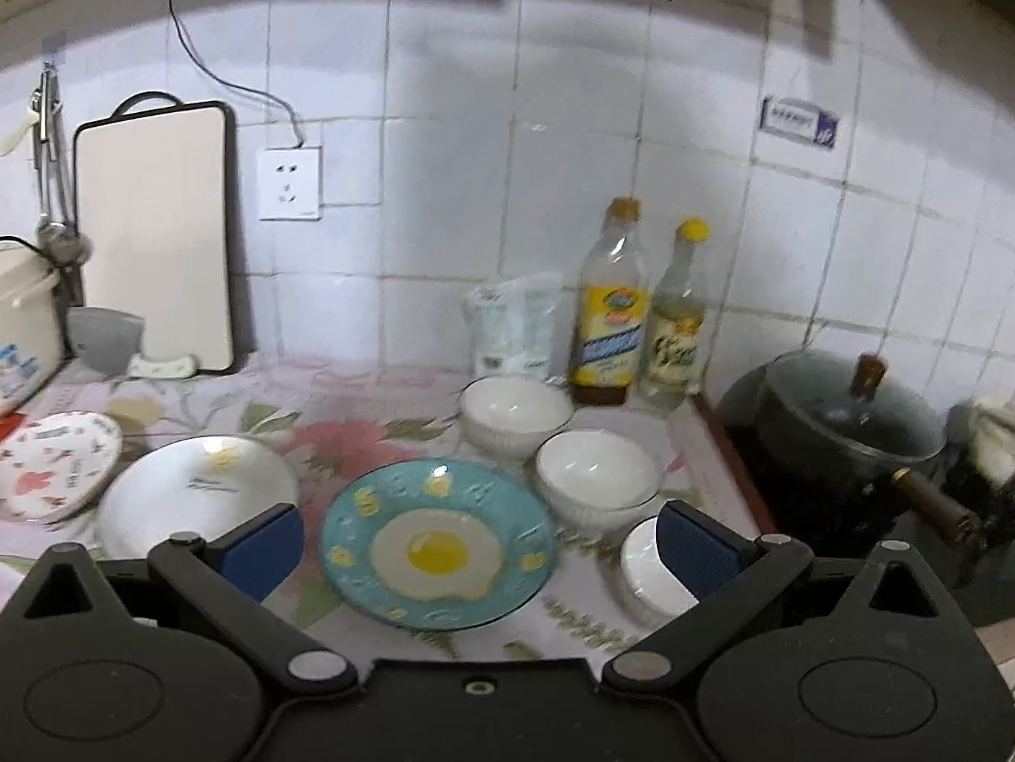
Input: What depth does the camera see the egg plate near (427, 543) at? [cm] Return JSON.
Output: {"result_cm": 47.7}
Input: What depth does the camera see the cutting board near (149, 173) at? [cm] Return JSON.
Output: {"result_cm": 60.7}
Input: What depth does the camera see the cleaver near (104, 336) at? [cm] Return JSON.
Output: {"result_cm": 68.5}
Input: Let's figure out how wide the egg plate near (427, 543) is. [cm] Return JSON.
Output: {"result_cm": 19.9}
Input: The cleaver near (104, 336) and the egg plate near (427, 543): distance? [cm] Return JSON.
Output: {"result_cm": 59.3}
